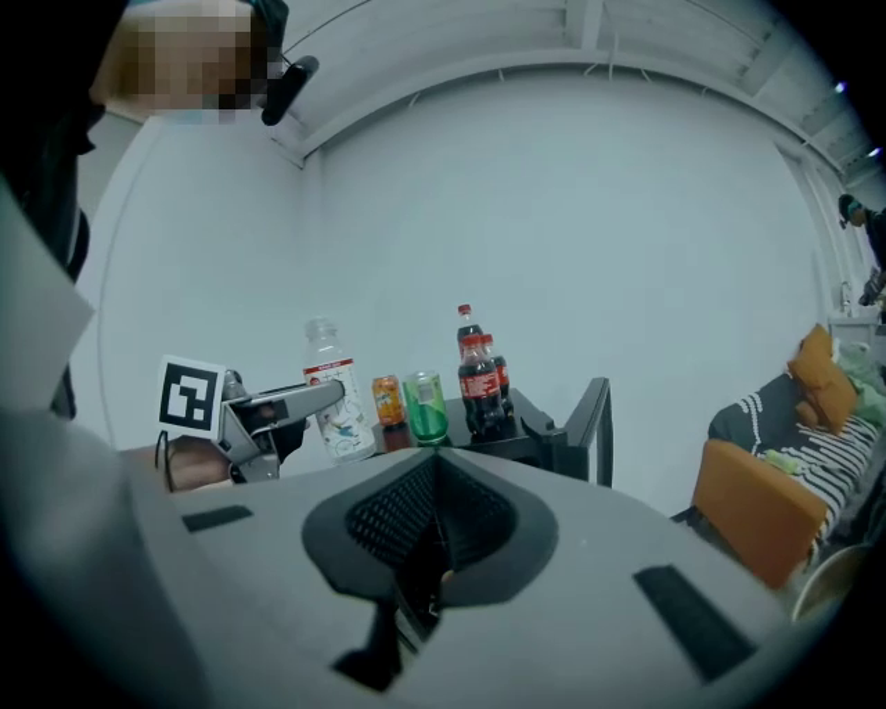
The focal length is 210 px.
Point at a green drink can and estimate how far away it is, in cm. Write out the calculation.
Pixel: (422, 392)
Edge pixels: (408, 410), (445, 403)
Apparent span = sqrt((445 - 408)^2 + (410 - 403)^2) = 38 px
True span: about 6.1 cm
Depth = focal length * true span / apparent span = 210 * 6.1 / 38 = 33.7 cm
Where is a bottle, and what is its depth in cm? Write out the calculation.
Pixel: (478, 377)
Edge pixels: (462, 388), (497, 381)
Apparent span = sqrt((497 - 462)^2 + (388 - 381)^2) = 36 px
True span: about 5.3 cm
Depth = focal length * true span / apparent span = 210 * 5.3 / 36 = 30.9 cm
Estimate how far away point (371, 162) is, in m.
0.93
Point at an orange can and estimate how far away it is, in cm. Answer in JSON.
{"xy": [385, 388], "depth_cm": 44.8}
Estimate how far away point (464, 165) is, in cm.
78.5
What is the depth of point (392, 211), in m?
0.90
